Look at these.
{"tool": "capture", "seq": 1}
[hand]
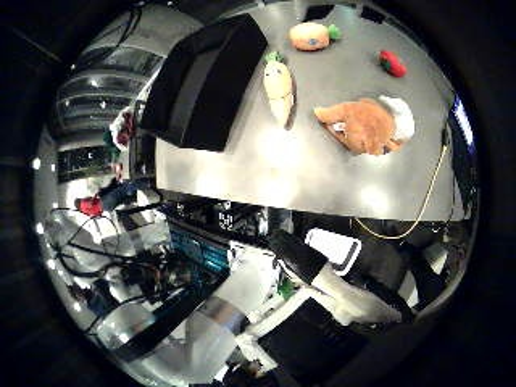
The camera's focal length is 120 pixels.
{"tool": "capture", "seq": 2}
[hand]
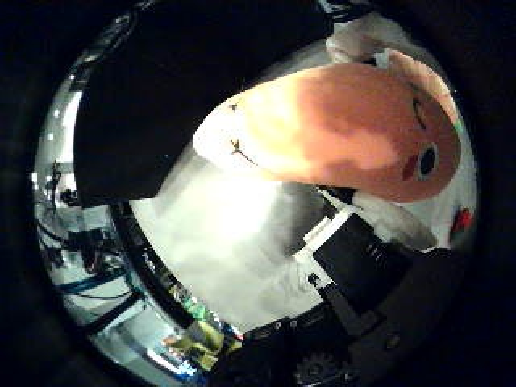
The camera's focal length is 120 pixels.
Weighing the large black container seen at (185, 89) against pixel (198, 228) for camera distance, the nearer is the large black container seen at (185, 89).
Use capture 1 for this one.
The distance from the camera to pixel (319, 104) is 21.1 cm.
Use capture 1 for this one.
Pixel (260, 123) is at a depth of 27.7 cm.
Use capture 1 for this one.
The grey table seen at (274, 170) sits 28.1 cm from the camera.
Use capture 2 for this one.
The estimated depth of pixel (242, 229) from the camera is 12.6 cm.
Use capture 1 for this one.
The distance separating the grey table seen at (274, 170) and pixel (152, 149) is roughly 251.8 cm.
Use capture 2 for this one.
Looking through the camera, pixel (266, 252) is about 11.9 cm away.
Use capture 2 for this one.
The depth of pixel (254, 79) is 10.9 cm.
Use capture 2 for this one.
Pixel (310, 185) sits 10.1 cm from the camera.
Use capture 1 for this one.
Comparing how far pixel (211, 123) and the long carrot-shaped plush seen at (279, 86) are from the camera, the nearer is the long carrot-shaped plush seen at (279, 86).
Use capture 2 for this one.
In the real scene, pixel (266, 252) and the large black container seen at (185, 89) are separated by 17.7 cm, point to point.
